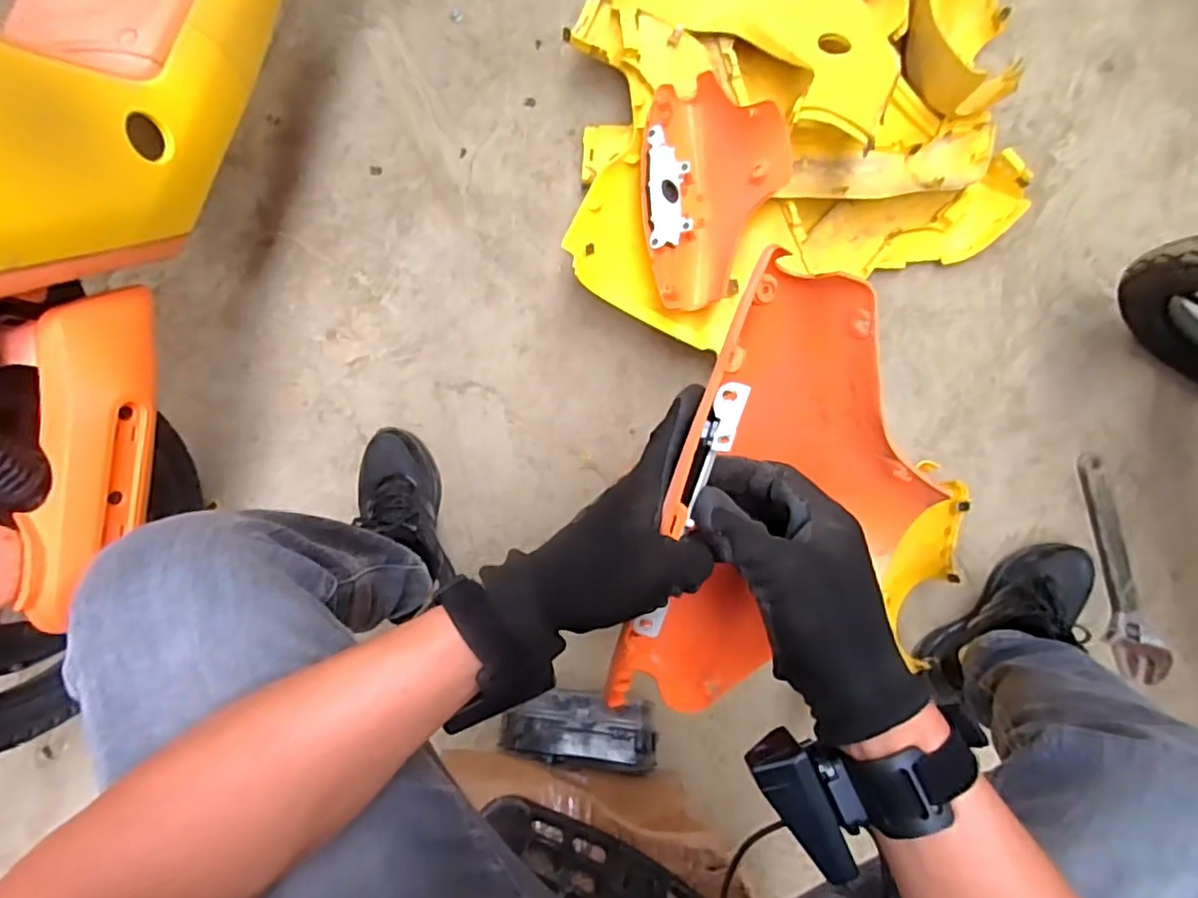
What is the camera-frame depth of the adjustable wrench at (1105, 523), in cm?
79.9
